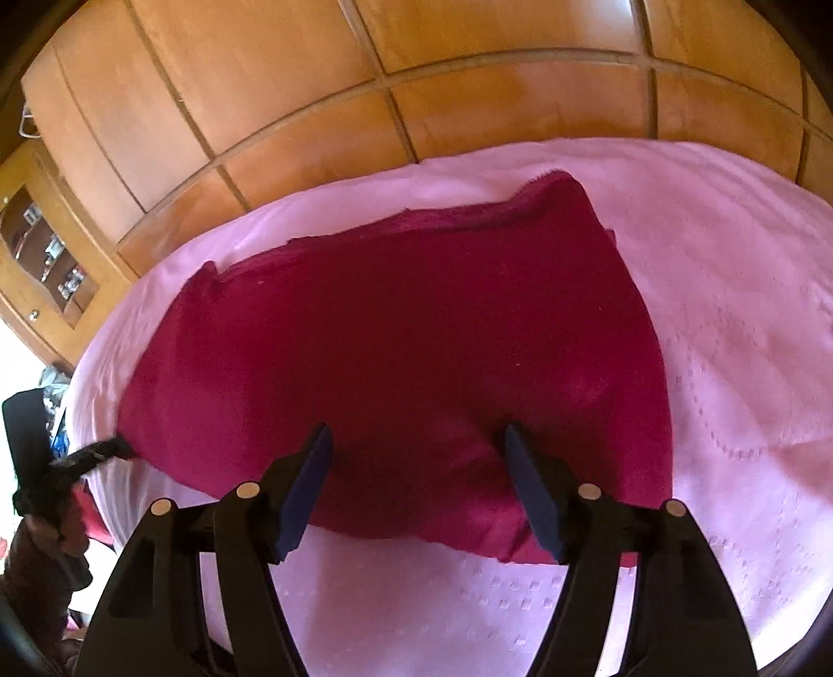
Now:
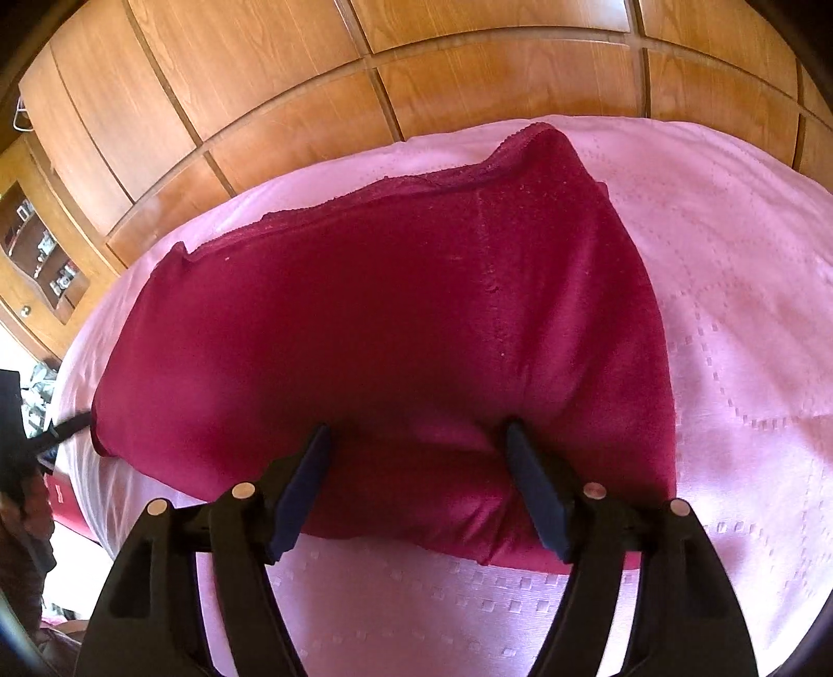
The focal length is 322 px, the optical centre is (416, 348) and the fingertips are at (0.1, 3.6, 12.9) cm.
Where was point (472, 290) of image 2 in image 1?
[488, 322]
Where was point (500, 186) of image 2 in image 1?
[519, 228]
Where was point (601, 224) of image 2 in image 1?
[609, 271]
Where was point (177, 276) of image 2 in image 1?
[208, 295]
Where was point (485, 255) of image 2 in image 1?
[502, 291]
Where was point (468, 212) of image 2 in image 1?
[489, 250]
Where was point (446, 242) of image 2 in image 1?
[467, 276]
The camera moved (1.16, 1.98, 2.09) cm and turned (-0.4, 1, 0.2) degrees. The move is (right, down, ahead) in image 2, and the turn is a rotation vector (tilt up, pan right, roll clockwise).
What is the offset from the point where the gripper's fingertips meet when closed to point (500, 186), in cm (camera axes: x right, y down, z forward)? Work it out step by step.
In image 1: (519, 228)
Lens distortion: too large to triangulate
Depth ≈ 16.0 cm
Right of the camera ≈ 4.7 cm
Down from the camera ≈ -9.1 cm
Offset = (right, down, depth) − fingertips = (4.7, -9.1, 16.0) − (0.1, 3.6, 12.9) = (4.6, -12.7, 3.1) cm
Would the fingertips close on that exact spot? no
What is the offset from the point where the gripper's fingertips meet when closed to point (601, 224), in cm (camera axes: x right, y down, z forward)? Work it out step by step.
In image 1: (609, 271)
Lens distortion: too large to triangulate
Depth ≈ 12.6 cm
Right of the camera ≈ 8.8 cm
Down from the camera ≈ -5.8 cm
Offset = (right, down, depth) − fingertips = (8.8, -5.8, 12.6) − (0.1, 3.6, 12.9) = (8.7, -9.4, -0.3) cm
Would the fingertips close on that exact spot? no
